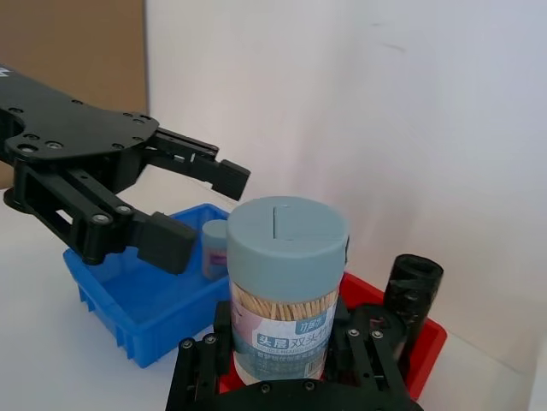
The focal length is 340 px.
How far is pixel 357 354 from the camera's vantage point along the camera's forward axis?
12.8 centimetres

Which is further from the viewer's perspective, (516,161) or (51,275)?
(51,275)

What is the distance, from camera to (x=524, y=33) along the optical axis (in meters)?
0.338

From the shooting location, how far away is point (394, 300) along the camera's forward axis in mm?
329

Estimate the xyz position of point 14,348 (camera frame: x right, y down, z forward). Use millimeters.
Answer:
(-292, 161, 378)

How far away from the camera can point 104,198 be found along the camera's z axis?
0.120 m

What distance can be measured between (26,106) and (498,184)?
0.446 meters

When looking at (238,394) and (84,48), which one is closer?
(238,394)

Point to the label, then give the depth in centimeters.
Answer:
(282, 330), 11.9 centimeters

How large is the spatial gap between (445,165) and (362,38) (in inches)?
7.88

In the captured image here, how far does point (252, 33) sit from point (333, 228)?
1.782 ft

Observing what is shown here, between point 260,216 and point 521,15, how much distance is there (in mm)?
383

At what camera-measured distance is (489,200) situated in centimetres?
40.1

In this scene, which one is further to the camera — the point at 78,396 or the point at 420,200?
the point at 420,200

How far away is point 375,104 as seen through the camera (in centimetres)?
46.3

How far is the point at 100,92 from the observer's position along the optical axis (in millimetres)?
742

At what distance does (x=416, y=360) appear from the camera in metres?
0.367

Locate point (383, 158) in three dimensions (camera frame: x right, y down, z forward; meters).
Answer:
(0.158, -0.067, 0.478)
